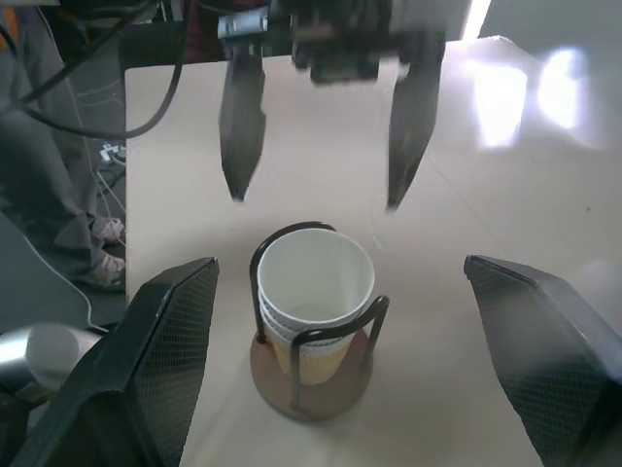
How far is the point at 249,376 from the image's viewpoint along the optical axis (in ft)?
1.002

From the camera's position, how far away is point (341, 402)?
0.955 ft

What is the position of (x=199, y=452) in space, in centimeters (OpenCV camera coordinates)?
(-7.5, 15.5, 26.8)

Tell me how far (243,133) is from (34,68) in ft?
2.848

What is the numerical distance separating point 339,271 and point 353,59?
14.2cm

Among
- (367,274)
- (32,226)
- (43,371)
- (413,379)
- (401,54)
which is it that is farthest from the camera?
(32,226)

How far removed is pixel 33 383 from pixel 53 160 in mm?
677

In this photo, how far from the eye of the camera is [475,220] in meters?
0.436

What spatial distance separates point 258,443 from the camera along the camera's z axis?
0.274 meters

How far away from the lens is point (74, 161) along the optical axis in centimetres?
101.4

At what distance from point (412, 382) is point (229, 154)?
9.18 inches

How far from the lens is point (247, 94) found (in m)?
0.180

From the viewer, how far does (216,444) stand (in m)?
0.272

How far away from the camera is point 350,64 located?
0.164 metres

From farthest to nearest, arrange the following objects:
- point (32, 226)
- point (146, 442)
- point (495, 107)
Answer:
point (32, 226) → point (495, 107) → point (146, 442)

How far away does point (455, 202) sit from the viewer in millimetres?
454

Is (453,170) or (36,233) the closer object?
(453,170)

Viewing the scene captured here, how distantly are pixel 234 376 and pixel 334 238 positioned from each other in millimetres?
145

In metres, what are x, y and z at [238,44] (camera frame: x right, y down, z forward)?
(-0.031, -0.086, 0.173)

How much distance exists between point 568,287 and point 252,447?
0.260 metres

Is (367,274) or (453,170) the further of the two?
(453,170)

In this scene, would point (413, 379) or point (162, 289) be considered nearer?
point (162, 289)

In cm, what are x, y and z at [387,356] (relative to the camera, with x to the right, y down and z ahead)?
(6.8, 10.2, 31.7)
